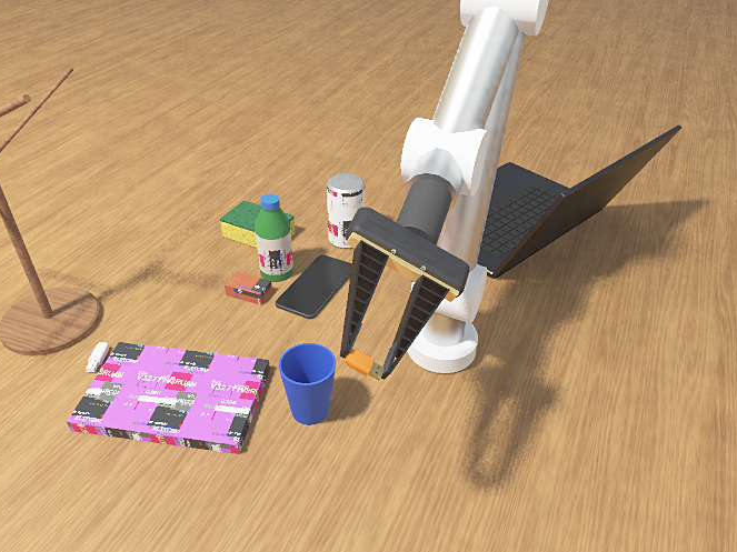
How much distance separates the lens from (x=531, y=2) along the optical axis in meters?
0.640

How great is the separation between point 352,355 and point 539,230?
1.700 feet

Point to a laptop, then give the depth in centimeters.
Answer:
(537, 193), 123.5 centimeters

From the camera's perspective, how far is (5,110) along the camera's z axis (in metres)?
0.686

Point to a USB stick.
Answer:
[364,364]

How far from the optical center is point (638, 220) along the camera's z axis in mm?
1186

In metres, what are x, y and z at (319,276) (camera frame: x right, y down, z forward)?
(-0.083, 0.000, 1.019)

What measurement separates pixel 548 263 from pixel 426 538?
0.568 metres

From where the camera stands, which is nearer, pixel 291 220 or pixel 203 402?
pixel 203 402

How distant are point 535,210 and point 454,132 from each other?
1.811ft

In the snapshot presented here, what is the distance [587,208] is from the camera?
1077 mm

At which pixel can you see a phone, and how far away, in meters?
(315, 287), 0.996 meters

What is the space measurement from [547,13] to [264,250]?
6.044 ft

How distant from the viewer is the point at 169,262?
41.53 inches

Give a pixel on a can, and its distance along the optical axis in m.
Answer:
(342, 206), 1.036 m

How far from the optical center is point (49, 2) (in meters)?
2.353

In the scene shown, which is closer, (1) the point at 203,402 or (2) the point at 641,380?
(1) the point at 203,402

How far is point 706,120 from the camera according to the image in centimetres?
156.1

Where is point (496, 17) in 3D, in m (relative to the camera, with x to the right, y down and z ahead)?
(0.138, -0.280, 0.658)

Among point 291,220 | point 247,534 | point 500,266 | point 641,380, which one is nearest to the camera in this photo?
point 247,534

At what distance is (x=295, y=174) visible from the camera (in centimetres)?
130.7
